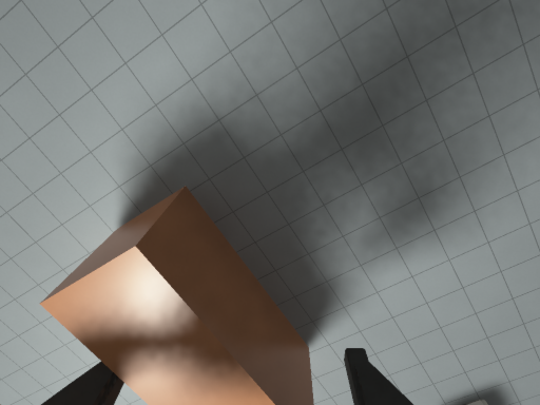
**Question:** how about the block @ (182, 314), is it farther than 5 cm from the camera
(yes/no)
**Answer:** Yes.

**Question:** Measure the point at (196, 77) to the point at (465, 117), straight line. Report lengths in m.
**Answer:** Approximately 0.111 m.

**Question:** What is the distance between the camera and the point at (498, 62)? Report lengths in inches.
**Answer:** Approximately 4.9 in.

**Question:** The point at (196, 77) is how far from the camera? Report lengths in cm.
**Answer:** Approximately 13.1 cm.

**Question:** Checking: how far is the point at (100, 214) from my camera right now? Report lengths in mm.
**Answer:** Approximately 157 mm.

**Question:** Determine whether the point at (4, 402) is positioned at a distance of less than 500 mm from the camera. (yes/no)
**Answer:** Yes.

